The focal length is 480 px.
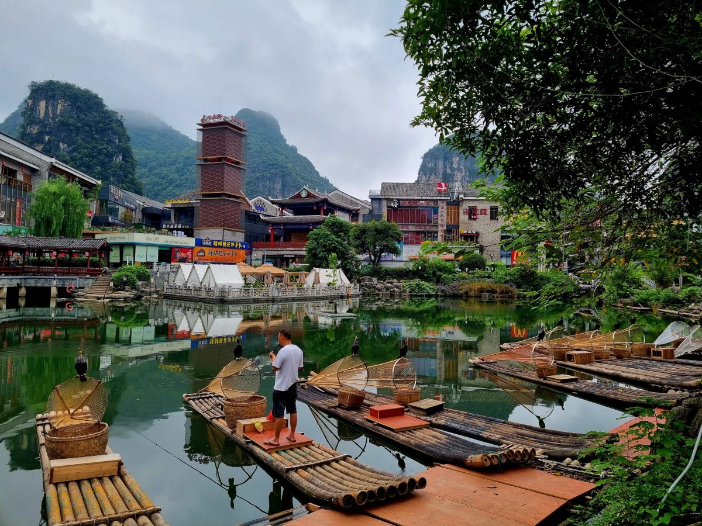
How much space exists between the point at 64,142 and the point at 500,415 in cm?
6259

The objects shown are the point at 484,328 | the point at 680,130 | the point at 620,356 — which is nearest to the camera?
the point at 680,130

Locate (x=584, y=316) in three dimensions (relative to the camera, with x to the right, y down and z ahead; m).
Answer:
(2.02, 0.46, 4.14)

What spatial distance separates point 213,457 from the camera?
20.0 ft

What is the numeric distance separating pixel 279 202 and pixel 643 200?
46356 mm

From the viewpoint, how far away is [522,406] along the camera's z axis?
8695mm

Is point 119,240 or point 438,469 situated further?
point 119,240

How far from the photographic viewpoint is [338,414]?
7.15 metres

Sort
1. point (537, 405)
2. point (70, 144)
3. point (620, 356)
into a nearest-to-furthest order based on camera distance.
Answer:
point (537, 405) < point (620, 356) < point (70, 144)

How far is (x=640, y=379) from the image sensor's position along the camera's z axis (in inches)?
399

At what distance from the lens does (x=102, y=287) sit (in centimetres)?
2742

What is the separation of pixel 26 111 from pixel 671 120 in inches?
2768

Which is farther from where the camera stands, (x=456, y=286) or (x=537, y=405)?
(x=456, y=286)

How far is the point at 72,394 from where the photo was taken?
213 inches

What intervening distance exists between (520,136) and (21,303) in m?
27.9

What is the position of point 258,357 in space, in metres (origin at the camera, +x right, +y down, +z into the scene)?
(-2.43, 2.48, 12.57)

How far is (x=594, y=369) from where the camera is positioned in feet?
36.8

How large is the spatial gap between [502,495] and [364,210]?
4807 centimetres

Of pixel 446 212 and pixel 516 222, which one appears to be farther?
pixel 446 212

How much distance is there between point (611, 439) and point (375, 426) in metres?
2.81

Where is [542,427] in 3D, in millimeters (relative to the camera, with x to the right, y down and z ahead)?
(2834, 2436, 7090)

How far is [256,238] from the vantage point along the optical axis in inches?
1877

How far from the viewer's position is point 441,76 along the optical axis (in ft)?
12.5
